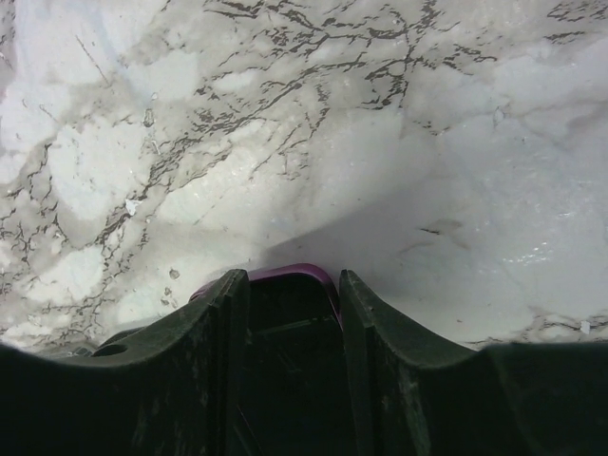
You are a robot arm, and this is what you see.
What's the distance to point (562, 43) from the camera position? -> about 4.1 in
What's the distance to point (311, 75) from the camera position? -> about 5.1 in
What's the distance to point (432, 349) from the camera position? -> about 2.8 in
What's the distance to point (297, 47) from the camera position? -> about 5.0 in
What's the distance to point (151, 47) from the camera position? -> about 5.6 in
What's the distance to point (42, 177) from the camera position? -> about 7.3 in
